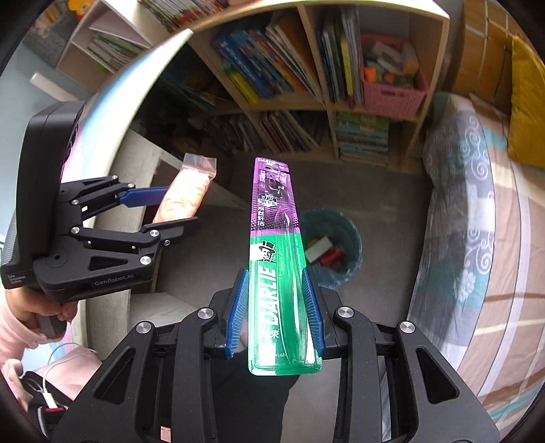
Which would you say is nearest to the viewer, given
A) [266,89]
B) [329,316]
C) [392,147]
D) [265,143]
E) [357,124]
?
[329,316]

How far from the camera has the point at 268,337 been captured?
103 millimetres

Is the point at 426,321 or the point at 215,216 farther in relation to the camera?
the point at 215,216

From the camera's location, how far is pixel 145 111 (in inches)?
25.70

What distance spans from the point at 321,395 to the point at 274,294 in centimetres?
96.7

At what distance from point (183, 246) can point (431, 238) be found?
44.83 inches

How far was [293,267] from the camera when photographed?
13.7 cm

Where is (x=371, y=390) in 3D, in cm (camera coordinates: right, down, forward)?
(2.6, 4.6, 3.9)

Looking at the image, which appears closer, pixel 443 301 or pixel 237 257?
pixel 443 301

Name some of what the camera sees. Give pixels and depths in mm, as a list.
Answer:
- teal waste bin [353,239]: 618 mm
- bag [187,194]: 169 mm
- pink basket [392,92]: 391 mm

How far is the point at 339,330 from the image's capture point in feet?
0.232

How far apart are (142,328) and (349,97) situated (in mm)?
639

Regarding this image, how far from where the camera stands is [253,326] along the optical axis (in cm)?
10.7

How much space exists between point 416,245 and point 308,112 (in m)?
0.748

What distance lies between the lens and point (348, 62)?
1.193 ft

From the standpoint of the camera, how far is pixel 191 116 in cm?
73.2

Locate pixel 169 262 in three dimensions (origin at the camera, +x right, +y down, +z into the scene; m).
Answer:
(-0.609, 0.232, 1.077)

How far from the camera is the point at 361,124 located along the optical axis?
64.9 centimetres
